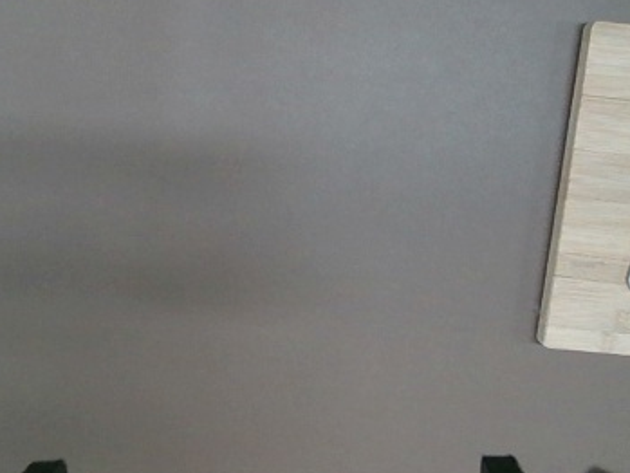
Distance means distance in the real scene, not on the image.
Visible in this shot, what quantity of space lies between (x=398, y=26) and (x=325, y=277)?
18.7 cm

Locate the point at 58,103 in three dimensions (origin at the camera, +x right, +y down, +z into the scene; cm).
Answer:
(-18.0, -9.4, 48.8)

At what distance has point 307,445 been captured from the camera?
0.540m

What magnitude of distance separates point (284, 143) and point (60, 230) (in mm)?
173

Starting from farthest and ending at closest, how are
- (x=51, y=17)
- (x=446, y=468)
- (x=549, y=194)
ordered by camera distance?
(x=446, y=468) > (x=549, y=194) > (x=51, y=17)

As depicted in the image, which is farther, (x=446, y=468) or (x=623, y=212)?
(x=446, y=468)

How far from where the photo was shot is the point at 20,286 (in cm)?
51.1

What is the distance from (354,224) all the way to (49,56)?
24.5cm

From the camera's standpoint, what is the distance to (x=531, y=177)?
0.507m

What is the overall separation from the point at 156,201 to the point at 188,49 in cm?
11.0

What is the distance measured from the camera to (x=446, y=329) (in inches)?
20.72

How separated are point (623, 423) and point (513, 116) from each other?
25.6cm

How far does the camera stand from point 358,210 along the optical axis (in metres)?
0.508

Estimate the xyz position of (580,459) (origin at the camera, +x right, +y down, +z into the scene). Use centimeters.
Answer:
(20.8, 17.4, 54.9)

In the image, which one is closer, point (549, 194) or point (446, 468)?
point (549, 194)

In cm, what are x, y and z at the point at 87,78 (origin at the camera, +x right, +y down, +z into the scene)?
(-15.9, -11.1, 48.6)

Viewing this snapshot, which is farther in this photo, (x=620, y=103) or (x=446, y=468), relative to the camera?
(x=446, y=468)

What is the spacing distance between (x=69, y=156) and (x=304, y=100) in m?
0.171

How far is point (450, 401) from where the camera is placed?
537 millimetres

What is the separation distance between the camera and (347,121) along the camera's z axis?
0.496m

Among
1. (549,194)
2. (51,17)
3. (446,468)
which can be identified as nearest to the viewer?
(51,17)

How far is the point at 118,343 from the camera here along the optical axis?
52.1 centimetres

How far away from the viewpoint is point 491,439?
543 mm
